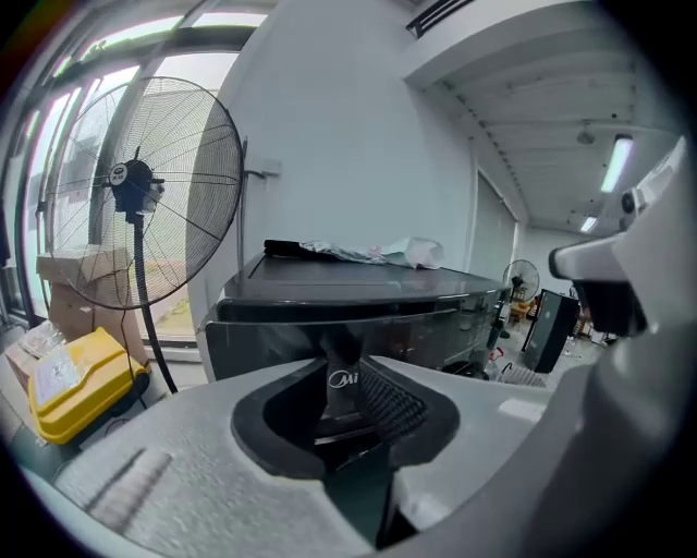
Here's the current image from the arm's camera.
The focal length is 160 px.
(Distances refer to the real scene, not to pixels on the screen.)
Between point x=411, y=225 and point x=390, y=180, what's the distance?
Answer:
Approximately 14.1 inches.
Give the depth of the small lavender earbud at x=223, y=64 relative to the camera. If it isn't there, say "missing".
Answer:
missing
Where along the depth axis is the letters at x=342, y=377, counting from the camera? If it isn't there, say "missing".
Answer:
Somewhere near 4.5 inches.
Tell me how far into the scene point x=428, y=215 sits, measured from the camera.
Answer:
48.0 inches.
